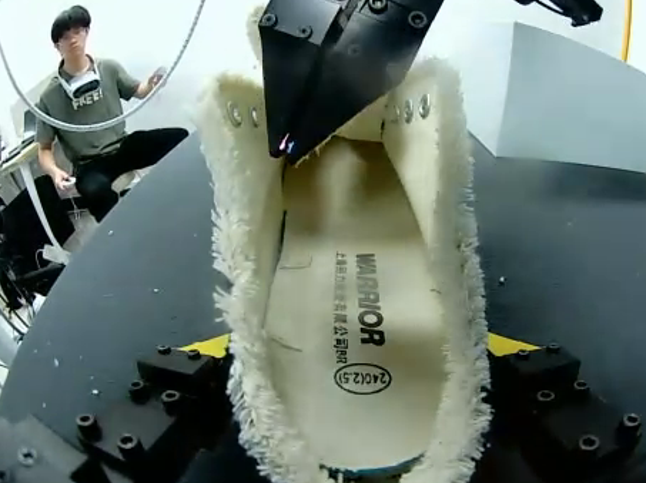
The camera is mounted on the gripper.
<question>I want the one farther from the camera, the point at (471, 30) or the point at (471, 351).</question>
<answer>point at (471, 30)</answer>
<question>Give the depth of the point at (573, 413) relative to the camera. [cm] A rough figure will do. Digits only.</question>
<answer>4</answer>
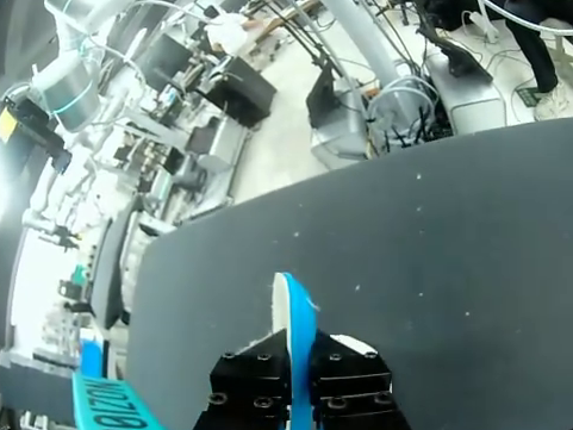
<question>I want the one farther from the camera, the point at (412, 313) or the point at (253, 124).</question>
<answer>point at (253, 124)</answer>
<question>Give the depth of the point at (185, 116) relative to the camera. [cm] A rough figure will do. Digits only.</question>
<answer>354</answer>
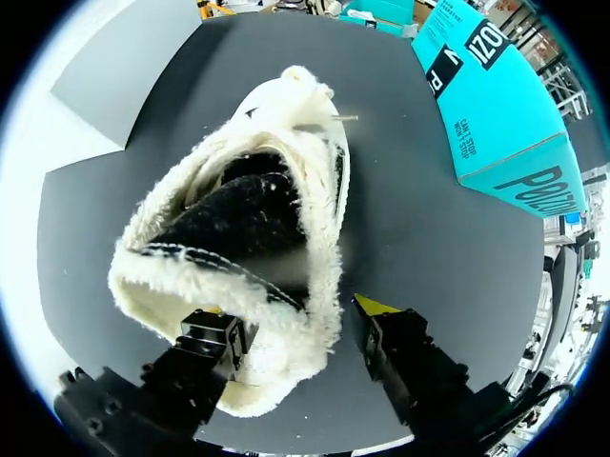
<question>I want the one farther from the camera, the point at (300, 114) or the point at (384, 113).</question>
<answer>point at (384, 113)</answer>
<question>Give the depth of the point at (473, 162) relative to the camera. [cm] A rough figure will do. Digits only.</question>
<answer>15</answer>
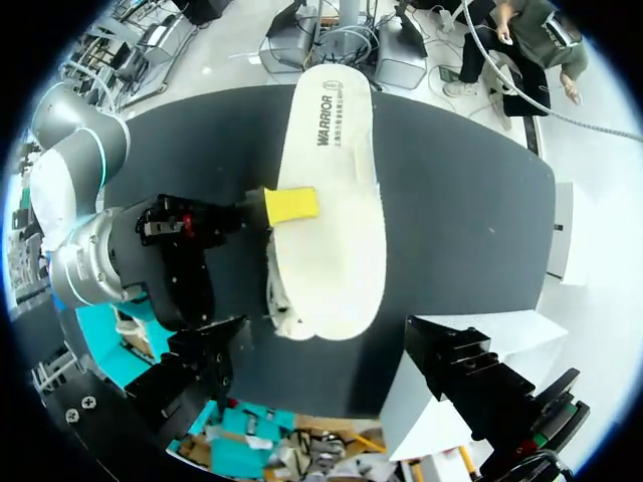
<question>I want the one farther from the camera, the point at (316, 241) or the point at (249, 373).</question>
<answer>point at (249, 373)</answer>
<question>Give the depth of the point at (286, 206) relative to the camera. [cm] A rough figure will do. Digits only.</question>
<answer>14</answer>
